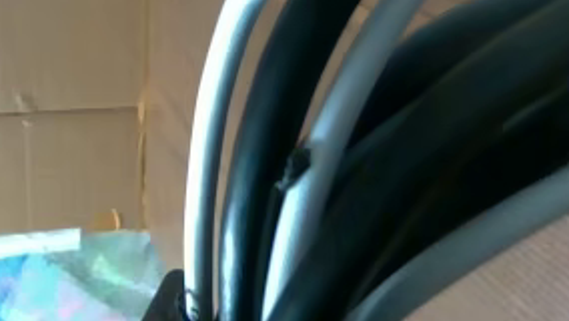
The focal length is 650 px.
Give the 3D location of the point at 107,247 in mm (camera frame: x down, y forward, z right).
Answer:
(142, 1074, -293)

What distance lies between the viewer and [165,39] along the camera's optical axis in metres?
0.85

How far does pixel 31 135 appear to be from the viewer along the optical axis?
3.105 feet

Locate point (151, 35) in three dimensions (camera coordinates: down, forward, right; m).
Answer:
(-0.183, 0.928, -0.195)

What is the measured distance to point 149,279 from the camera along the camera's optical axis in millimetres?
1127

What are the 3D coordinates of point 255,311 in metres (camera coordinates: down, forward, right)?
(0.018, 0.082, -0.004)

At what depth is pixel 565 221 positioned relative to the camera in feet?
0.83

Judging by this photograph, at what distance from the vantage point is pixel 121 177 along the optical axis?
1.03 meters

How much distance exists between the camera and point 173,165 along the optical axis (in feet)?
2.77

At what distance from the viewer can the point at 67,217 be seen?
102.3 cm

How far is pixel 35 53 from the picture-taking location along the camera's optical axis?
0.90m

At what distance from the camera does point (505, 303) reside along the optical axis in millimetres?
288
